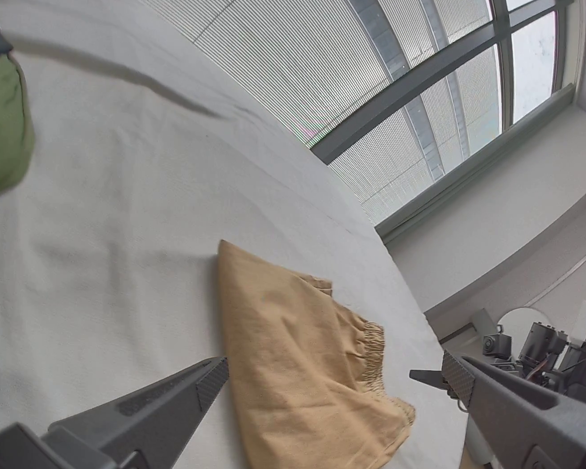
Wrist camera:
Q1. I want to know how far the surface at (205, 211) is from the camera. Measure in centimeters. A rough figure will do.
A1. 29 cm

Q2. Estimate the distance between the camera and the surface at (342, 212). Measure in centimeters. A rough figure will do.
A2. 90 cm

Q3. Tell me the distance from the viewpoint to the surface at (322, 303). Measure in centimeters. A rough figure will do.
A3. 27 cm

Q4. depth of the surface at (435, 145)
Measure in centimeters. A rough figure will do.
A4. 151 cm

